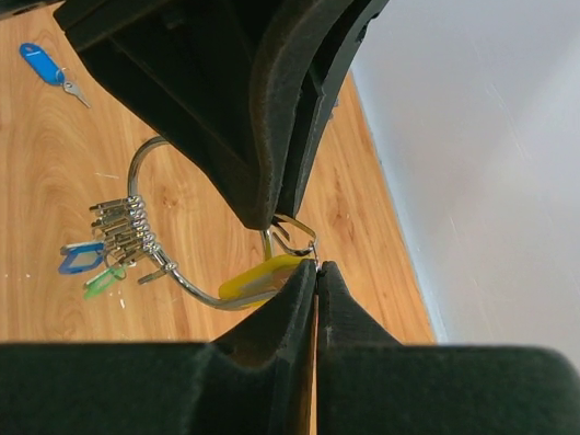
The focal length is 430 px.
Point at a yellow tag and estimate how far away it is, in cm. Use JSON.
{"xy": [266, 277], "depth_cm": 16.1}
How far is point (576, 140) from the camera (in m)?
0.613
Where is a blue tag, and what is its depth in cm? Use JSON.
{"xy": [32, 53], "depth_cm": 42.2}
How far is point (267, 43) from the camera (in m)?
0.075
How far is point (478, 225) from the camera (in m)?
0.711
